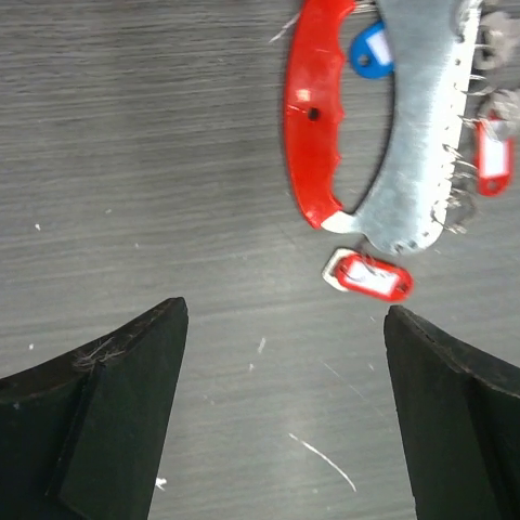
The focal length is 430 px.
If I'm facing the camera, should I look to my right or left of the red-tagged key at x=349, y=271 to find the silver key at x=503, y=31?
left

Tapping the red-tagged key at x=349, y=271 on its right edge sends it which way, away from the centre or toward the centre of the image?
toward the centre

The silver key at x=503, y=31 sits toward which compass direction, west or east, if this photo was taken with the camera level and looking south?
west

